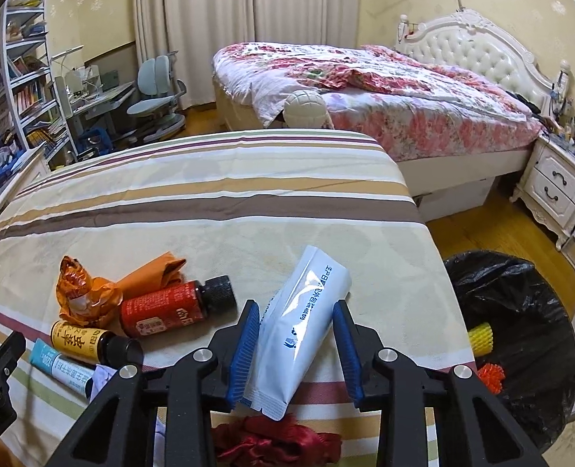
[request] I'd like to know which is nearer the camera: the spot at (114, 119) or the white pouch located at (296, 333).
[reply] The white pouch located at (296, 333).
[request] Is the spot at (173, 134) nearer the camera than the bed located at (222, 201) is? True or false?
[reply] False.
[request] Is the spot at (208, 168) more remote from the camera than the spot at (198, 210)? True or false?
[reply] True.
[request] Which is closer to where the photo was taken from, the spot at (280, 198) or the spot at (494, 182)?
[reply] The spot at (280, 198).
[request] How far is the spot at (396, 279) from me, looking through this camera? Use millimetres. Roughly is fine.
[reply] 157 mm.
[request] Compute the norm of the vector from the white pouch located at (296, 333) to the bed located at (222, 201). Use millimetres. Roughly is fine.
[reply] 146 mm.
